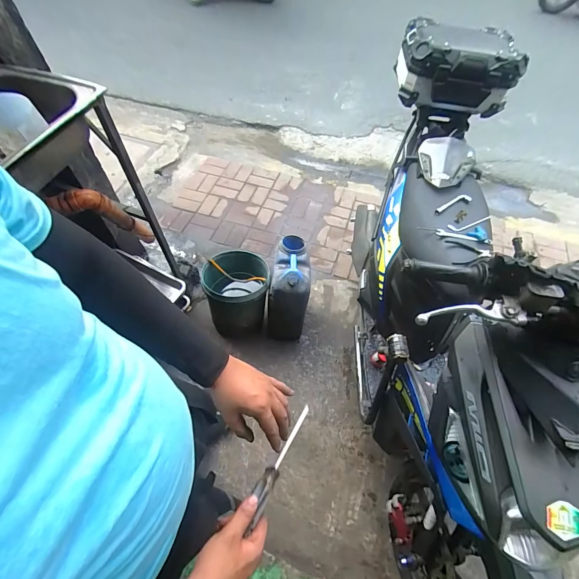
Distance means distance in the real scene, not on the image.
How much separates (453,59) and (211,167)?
6.442 feet

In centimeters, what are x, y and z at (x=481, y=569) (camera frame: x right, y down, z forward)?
(63.2, 92.3, 106.8)

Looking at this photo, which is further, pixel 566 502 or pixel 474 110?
pixel 474 110

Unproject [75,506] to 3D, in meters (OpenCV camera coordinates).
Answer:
(-0.146, 0.148, 0.221)

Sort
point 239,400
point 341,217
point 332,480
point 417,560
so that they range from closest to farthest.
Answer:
point 239,400, point 417,560, point 332,480, point 341,217

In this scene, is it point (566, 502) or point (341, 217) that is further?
point (341, 217)

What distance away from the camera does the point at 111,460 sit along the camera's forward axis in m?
0.260

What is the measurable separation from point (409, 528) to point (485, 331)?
0.627 meters

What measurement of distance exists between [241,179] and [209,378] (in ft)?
7.884

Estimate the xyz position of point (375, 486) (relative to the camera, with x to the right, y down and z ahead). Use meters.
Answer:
(0.328, 0.750, 1.231)

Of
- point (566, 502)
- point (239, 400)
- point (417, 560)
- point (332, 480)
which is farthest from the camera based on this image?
point (332, 480)

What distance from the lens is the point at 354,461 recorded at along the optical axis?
4.194ft

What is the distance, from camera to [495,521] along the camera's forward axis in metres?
0.597

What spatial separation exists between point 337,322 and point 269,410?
1315mm

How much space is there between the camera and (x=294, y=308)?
4.863 feet

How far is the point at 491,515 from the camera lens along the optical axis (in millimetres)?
602

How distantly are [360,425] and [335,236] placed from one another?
1279 millimetres

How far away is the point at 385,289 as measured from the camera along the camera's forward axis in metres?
1.281

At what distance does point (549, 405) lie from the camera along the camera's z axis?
587 millimetres

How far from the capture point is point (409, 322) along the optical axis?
124.8cm

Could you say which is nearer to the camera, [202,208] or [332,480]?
[332,480]

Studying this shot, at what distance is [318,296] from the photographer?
189.2 cm

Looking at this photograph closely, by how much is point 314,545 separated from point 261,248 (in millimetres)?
1565
